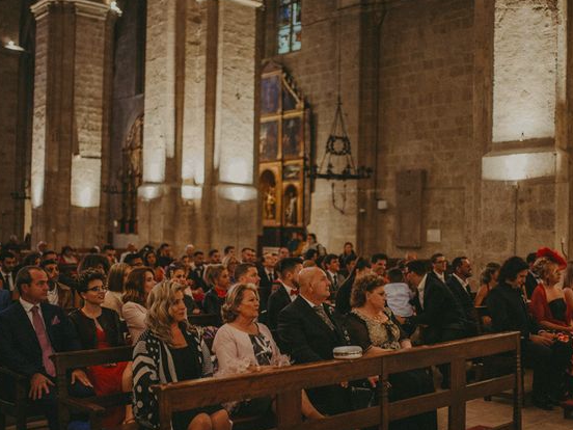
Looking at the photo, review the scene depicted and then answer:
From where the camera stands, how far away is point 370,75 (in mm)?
19056

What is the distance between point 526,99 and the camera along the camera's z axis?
9644 mm

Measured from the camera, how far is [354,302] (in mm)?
5423

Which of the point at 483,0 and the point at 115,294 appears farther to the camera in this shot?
the point at 483,0

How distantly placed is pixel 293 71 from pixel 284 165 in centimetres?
299

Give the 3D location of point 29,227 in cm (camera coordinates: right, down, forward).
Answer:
(-941, 48, 2610)

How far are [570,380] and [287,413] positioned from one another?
3715 millimetres

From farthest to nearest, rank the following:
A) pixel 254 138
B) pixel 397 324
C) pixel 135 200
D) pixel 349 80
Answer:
pixel 135 200 > pixel 349 80 > pixel 254 138 > pixel 397 324

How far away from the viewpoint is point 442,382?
7650 mm

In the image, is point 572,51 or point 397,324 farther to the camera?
point 572,51

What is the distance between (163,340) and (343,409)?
4.42 ft

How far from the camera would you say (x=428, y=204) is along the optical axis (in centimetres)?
1781

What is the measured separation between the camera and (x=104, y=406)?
4697 millimetres

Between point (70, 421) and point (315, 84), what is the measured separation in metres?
16.8

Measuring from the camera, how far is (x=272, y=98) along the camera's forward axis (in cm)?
2130

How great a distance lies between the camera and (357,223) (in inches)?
734

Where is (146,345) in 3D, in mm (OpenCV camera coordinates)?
(-868, 810, 4403)

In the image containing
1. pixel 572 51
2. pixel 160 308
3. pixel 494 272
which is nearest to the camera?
pixel 160 308

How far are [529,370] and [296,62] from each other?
14.4m

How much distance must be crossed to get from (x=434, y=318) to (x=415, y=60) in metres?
12.3

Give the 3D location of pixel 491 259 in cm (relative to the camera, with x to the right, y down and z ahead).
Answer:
(289, 62, 990)

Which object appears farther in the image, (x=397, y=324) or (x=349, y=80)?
(x=349, y=80)

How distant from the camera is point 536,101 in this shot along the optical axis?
9.56 m
